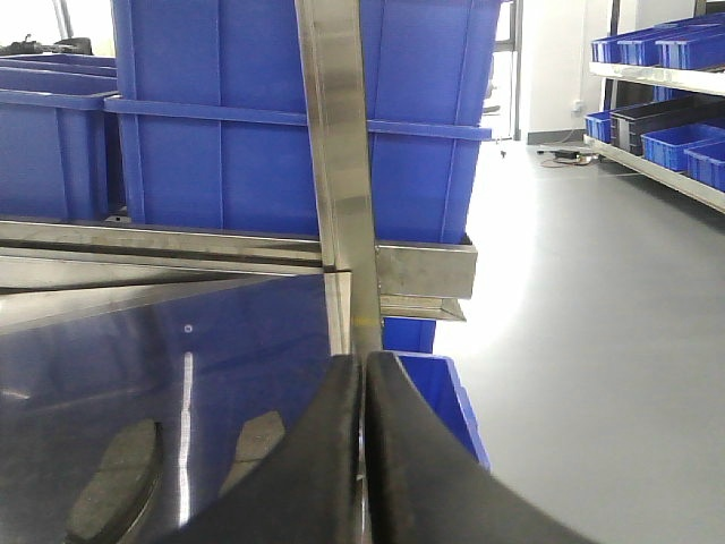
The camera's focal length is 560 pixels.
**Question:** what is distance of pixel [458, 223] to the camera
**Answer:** 74.4 centimetres

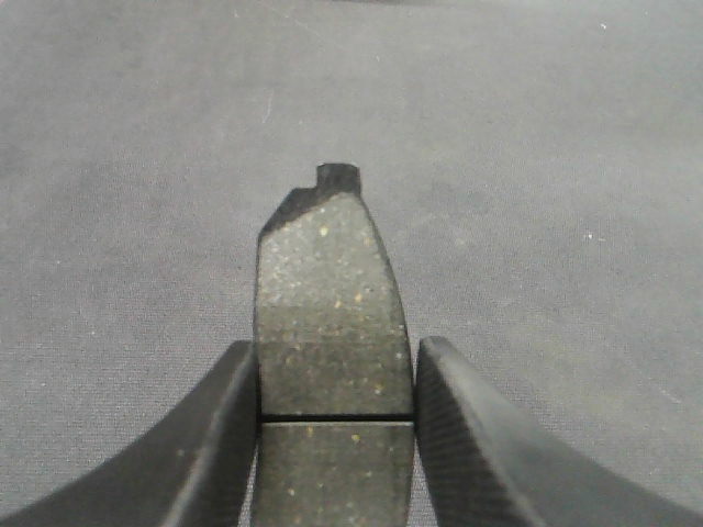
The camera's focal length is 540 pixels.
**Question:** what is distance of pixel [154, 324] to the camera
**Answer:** 35.4 centimetres

